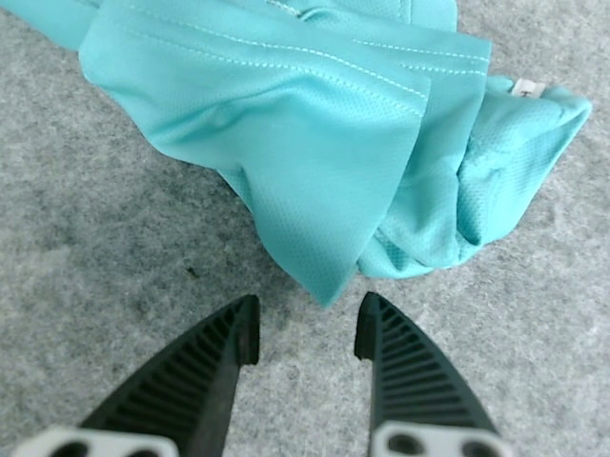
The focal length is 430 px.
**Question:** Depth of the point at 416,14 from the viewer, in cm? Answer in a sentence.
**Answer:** It's about 16.7 centimeters away.

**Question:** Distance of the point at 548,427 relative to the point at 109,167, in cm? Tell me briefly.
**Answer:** roughly 18.4 centimeters

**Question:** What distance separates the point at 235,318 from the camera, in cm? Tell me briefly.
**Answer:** 11.3 centimeters or so.

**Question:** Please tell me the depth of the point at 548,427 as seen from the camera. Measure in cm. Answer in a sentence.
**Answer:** The camera is 15.5 centimeters from the point at 548,427.

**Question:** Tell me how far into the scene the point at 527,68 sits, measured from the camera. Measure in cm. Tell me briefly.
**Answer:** Maybe 18.7 centimeters.

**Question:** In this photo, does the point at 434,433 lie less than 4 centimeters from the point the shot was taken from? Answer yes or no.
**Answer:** no

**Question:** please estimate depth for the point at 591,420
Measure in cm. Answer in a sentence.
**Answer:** It's about 15.8 centimeters away.

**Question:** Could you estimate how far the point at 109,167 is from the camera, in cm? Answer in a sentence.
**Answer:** I'd estimate 15.4 centimeters.

